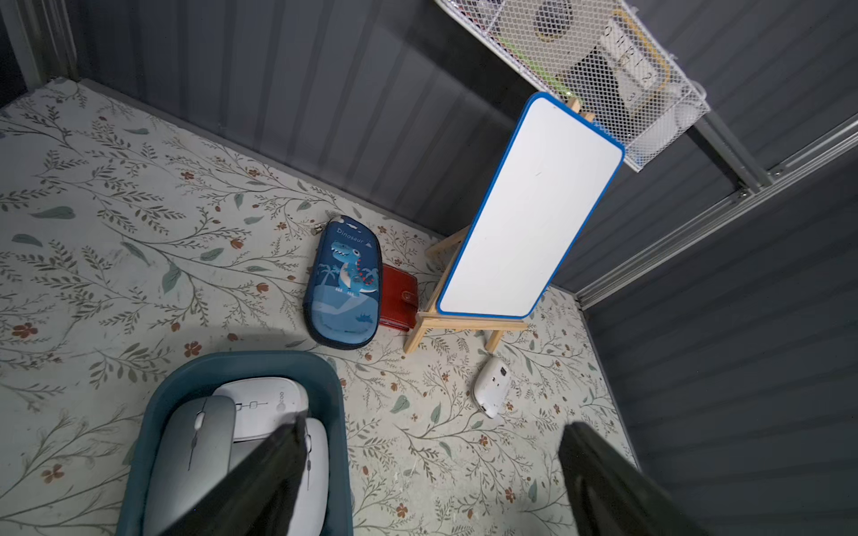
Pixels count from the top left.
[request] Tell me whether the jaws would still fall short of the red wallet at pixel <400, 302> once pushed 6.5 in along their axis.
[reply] yep
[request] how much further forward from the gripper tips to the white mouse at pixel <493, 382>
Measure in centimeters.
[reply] 30.7 cm
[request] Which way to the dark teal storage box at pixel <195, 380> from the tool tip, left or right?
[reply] left
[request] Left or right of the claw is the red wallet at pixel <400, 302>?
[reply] left
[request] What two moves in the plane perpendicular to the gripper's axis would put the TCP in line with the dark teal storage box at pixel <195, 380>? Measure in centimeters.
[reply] left by 22.7 cm, down by 13.6 cm
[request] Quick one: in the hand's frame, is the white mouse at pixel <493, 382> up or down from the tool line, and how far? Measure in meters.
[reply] down by 0.301 m
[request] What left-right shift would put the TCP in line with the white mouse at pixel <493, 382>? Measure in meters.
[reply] right by 0.109 m
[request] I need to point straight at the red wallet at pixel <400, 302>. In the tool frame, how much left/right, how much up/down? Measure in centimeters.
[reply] left by 4.7 cm, down by 19.0 cm
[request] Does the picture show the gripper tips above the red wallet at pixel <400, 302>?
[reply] nope
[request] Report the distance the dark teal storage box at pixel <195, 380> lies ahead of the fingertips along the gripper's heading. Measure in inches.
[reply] 6.0 in
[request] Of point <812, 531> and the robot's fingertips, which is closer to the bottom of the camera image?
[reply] point <812, 531>
